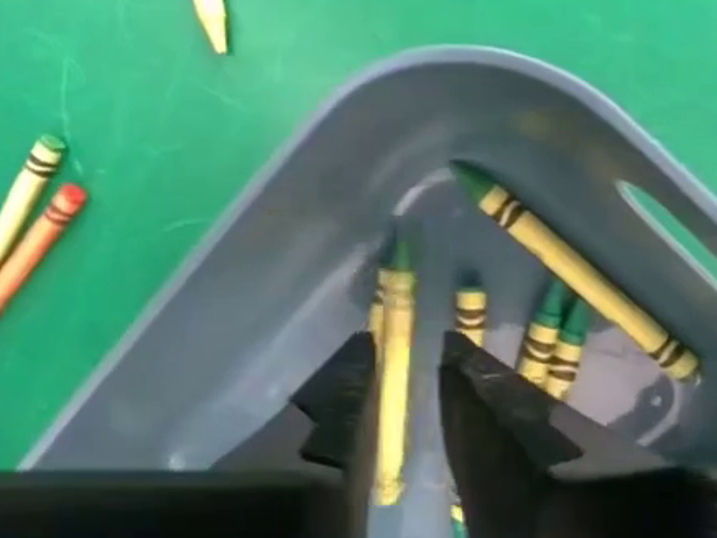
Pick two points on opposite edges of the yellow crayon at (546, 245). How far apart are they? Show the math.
Physical size ~ 9.1 cm
Endpoints: (453, 164), (691, 372)
Apparent size = sqrt((691 - 453)**2 + (372 - 164)**2) = 316 px
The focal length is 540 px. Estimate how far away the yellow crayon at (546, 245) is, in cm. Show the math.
Depth = focal length * physical size / apparent size = 540 * 9.1 / 316 = 15.6 cm
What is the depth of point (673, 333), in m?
0.152
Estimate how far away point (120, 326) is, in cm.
20.3
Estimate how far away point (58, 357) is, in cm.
21.3
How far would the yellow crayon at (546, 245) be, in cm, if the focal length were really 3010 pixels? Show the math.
Depth = focal length * physical size / apparent size = 3010 * 9.1 / 316 = 86.7 cm
